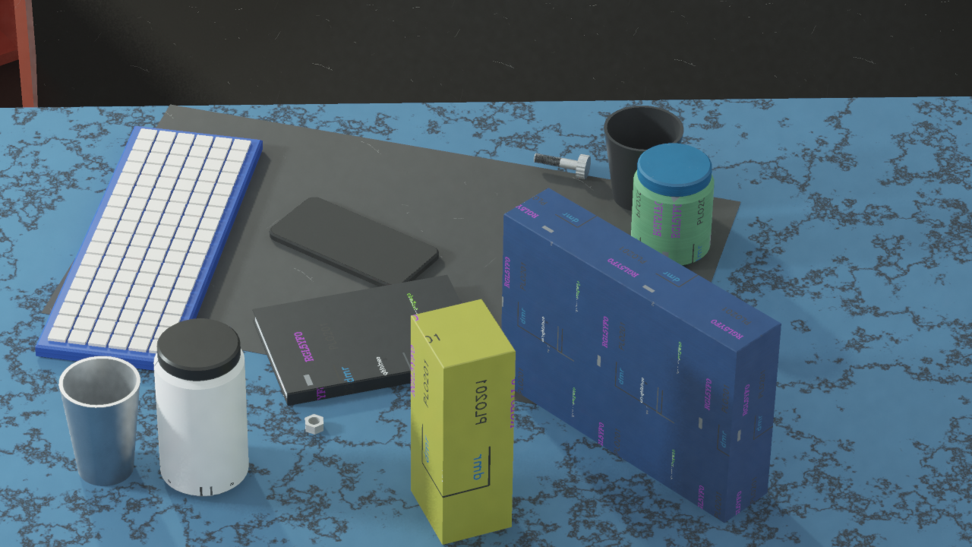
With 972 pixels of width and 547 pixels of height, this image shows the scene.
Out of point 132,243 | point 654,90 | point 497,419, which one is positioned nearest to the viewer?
point 497,419

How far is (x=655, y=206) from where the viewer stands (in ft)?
10.511

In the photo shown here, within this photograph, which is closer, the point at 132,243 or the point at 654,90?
the point at 132,243

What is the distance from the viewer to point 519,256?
3.004 meters

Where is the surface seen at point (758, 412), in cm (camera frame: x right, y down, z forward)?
(23.2, 11.9, 291.5)

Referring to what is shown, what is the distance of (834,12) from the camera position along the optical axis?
15.774ft

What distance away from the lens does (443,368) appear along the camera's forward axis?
9.238ft

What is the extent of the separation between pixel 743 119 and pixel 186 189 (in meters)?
0.569

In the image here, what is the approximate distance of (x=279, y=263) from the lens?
3.246 meters

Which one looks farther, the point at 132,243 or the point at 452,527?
the point at 132,243

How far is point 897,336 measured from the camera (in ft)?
10.400

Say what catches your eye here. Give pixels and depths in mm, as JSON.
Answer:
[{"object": "keyboard", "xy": [150, 245], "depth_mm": 3243}, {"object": "jar", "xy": [201, 407], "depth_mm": 2911}]

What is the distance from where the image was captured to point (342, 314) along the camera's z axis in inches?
124.48

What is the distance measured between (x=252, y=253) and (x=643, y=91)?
1.472 meters

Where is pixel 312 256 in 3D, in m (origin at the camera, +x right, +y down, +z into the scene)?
(-0.165, -0.016, 3.251)

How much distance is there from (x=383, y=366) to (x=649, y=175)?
0.317 metres

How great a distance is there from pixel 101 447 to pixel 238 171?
18.24 inches

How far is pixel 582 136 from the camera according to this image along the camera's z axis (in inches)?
134.62
